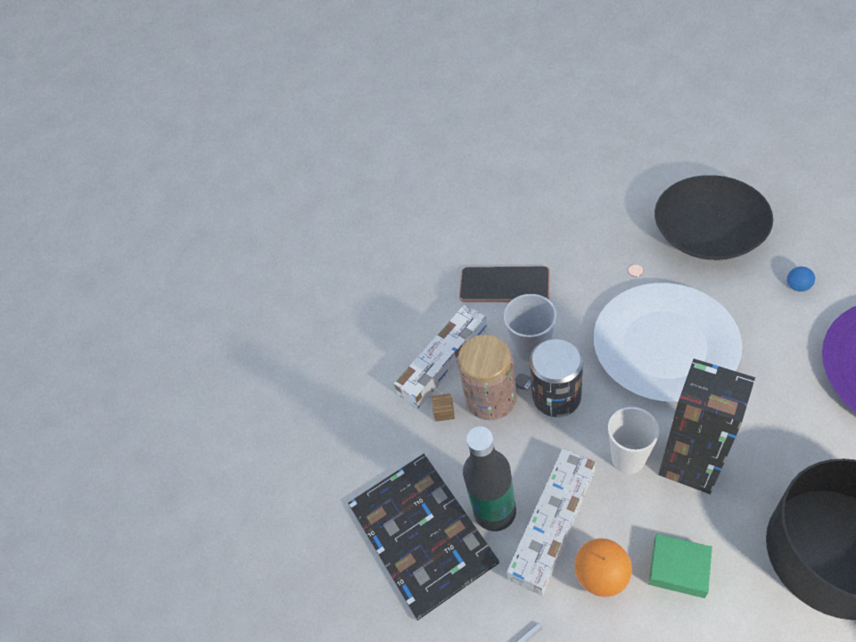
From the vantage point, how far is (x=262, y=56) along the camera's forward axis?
1.74 meters

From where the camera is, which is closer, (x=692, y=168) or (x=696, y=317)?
(x=696, y=317)

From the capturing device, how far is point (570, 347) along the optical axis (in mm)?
1023

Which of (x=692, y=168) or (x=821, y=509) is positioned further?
(x=692, y=168)

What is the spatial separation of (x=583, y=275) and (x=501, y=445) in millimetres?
340

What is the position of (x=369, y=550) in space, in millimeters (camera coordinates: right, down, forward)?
(-82, 321, 1012)

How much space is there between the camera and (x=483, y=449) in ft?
2.70

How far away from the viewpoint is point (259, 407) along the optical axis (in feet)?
3.85

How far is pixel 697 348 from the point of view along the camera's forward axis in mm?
1111

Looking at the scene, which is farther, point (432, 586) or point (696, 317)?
point (696, 317)

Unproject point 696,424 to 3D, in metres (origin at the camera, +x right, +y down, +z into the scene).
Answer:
(0.319, 0.123, 0.859)

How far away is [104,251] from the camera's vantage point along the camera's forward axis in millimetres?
1439

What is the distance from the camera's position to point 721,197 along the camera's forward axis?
4.119 feet

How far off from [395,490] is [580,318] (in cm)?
40.8

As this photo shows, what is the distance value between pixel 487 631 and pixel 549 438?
0.28 metres

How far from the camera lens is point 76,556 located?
1.07 meters

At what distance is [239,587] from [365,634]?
0.639 ft
